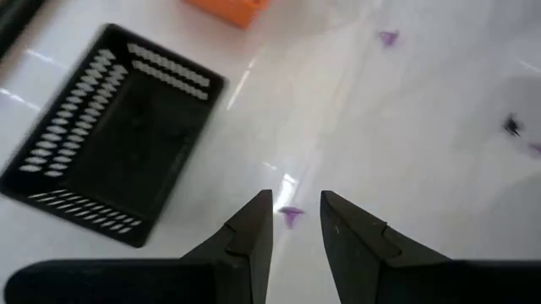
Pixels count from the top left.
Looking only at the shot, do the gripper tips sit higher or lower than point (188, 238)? Higher
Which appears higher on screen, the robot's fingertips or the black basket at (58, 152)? The black basket at (58, 152)
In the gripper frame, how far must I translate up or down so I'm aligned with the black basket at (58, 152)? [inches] Down: 0.8 inches
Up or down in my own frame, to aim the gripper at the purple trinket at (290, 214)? Down
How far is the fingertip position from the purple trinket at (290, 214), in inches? Roughly 7.2 inches
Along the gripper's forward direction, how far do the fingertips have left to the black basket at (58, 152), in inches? Roughly 4.6 inches
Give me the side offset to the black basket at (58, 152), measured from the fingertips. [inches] Left: 7.5 inches
